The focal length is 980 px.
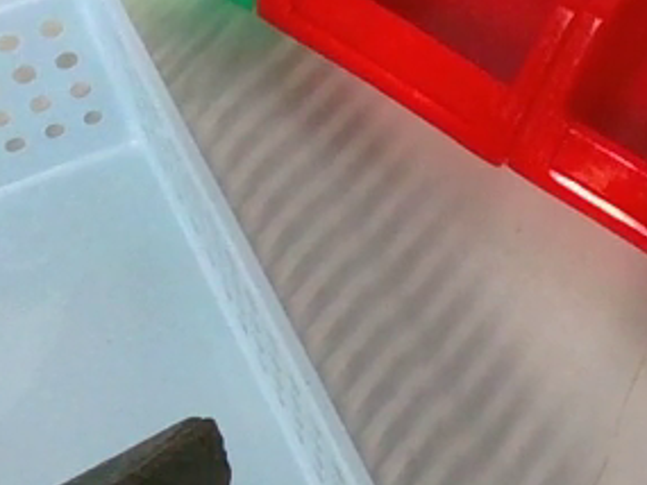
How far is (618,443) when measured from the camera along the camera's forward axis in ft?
1.13

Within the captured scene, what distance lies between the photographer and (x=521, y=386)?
0.36 meters

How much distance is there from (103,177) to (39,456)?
0.11 meters

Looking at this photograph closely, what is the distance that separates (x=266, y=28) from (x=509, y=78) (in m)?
0.11

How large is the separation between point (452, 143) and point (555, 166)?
0.203 ft

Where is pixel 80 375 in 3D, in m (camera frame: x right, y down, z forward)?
(-0.084, 0.048, 0.368)

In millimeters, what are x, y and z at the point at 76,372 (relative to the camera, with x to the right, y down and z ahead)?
(-86, 47, 368)

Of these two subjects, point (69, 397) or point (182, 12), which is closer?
point (69, 397)

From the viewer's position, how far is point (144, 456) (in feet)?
0.42

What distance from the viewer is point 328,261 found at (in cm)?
38.7

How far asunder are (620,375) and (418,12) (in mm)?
185

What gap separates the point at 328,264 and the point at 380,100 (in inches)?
3.16

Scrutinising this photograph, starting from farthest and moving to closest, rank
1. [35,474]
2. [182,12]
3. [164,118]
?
[182,12] → [35,474] → [164,118]

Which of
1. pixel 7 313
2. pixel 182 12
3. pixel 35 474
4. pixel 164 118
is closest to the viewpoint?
pixel 164 118

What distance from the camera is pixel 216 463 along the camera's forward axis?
14.8 cm

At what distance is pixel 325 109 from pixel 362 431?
14.1cm

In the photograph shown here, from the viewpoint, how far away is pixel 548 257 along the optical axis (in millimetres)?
382

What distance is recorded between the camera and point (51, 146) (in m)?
0.40

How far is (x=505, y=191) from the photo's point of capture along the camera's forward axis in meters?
0.40

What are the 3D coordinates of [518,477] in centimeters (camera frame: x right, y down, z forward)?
(7.0, 8.4, 34.0)

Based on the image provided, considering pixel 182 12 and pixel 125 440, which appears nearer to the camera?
pixel 125 440

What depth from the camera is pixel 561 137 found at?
353 millimetres
